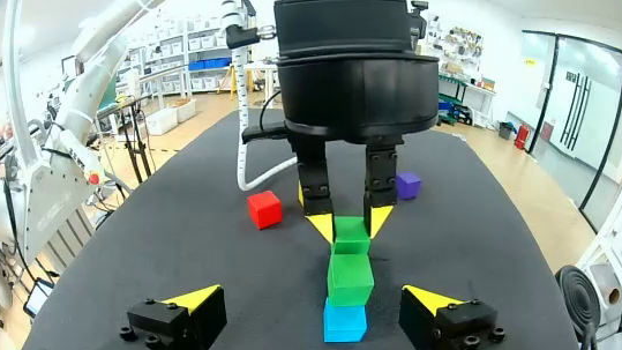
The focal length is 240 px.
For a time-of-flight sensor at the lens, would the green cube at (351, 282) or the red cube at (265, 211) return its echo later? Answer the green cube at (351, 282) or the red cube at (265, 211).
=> the red cube
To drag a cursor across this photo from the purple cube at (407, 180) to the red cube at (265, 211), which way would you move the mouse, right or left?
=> left
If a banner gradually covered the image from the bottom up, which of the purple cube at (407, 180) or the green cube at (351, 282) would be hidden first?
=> the green cube
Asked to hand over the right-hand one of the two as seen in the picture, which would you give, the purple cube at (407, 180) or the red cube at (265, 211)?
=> the purple cube
